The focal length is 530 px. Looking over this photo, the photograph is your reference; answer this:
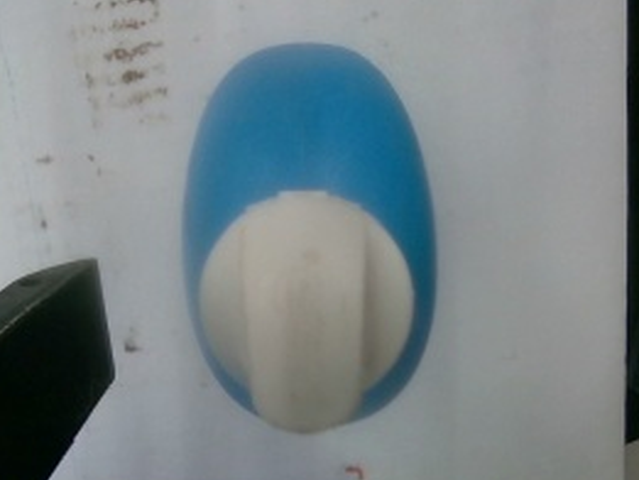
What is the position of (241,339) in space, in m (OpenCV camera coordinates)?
(-0.013, 0.016, 0.085)

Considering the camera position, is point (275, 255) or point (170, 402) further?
point (170, 402)

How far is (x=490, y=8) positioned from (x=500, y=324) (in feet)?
0.508

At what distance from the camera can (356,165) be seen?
0.323 ft

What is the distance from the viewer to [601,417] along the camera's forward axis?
0.275 m

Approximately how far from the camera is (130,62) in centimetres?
25.9

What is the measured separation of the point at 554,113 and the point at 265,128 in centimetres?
20.7

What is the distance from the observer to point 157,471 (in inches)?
10.96

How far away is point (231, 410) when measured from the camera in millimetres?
275

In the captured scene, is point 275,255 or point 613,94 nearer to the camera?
point 275,255

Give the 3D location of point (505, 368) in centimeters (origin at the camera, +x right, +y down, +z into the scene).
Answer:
(9.6, 6.7, 27.3)

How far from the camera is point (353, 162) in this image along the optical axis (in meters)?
0.099

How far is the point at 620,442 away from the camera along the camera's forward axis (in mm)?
277

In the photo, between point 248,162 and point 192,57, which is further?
point 192,57

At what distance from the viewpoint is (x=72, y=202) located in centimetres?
26.5

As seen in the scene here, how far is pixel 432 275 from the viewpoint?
0.261 meters

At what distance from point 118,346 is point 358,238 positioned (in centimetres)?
22.7

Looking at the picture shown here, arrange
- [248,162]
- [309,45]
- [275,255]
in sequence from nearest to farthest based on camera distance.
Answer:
[275,255], [248,162], [309,45]

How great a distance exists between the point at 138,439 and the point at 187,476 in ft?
0.108

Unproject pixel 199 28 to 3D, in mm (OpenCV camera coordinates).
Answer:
(-58, -102, 257)

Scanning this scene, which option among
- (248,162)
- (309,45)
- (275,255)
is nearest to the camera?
(275,255)

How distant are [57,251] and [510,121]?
236 mm

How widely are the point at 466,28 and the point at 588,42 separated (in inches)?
2.35
